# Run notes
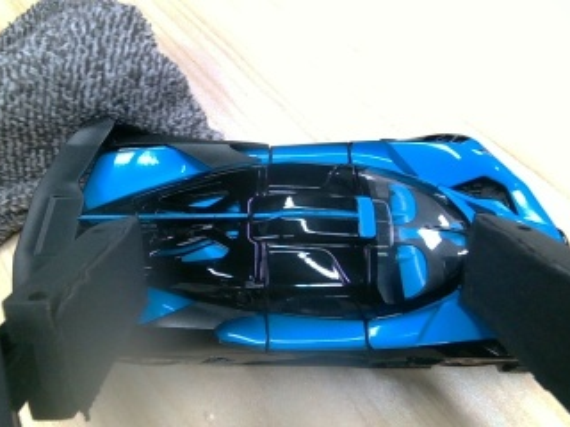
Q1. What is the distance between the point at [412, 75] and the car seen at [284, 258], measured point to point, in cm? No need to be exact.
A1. Around 12 centimetres.

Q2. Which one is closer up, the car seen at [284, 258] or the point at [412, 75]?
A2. The car seen at [284, 258].

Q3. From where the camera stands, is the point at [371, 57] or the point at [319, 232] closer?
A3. The point at [319, 232].

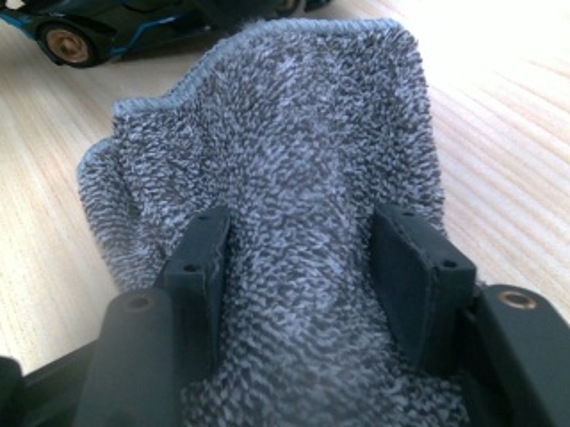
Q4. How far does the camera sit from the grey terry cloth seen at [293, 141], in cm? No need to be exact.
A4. Around 10 centimetres.

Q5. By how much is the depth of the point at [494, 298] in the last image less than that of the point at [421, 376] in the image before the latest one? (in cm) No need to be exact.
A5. 4 centimetres.

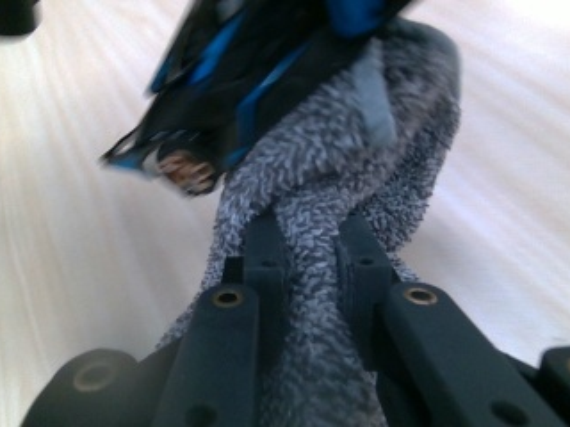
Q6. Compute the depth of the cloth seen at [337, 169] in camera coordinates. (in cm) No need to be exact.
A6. Around 9 centimetres.

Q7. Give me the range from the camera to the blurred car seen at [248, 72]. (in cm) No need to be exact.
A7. Around 10 centimetres.

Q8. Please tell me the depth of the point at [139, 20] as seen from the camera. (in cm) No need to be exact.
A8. Around 33 centimetres.

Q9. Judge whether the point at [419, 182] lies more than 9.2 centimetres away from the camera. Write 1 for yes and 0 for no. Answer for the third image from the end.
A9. 1

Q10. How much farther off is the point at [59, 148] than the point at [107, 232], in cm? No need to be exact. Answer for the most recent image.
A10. Around 5 centimetres.

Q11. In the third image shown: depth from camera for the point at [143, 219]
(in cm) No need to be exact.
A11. Around 23 centimetres.

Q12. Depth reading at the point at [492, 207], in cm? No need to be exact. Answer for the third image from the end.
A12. Around 11 centimetres.

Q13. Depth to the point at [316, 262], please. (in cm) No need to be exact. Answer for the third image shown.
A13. Around 8 centimetres.

